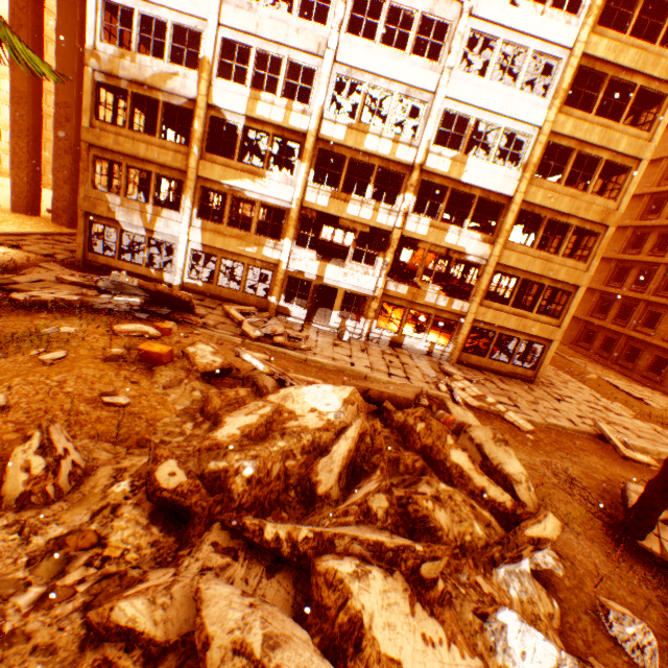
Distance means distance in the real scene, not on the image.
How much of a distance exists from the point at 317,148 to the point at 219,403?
13441mm

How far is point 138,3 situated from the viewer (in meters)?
13.9

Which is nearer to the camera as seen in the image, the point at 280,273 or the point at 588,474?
the point at 588,474

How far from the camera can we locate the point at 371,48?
14.2 m

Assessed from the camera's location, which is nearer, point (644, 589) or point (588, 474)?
point (644, 589)

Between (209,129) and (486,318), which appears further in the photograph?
(486,318)

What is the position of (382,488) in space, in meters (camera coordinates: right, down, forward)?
(0.55, 1.77, 3.82)

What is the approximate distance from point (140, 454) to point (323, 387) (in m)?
3.49

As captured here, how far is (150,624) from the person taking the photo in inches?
102

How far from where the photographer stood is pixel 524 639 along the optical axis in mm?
3771

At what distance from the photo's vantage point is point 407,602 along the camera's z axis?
307 cm

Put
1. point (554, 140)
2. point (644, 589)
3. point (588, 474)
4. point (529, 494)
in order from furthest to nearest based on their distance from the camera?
point (554, 140) > point (588, 474) > point (644, 589) > point (529, 494)

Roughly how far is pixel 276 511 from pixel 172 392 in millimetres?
4126

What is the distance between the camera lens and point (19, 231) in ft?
67.4

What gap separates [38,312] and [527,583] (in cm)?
1329

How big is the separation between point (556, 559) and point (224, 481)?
6.47 meters

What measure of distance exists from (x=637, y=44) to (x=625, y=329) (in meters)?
22.5

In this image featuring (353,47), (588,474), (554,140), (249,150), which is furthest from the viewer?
(249,150)

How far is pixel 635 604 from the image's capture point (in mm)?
5926

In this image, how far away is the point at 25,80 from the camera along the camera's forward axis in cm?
2184

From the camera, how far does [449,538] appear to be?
14.3 ft

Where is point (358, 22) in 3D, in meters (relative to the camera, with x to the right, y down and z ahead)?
(1.23, -15.62, 16.75)

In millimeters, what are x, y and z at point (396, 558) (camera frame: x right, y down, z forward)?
(608, 2202, 3270)
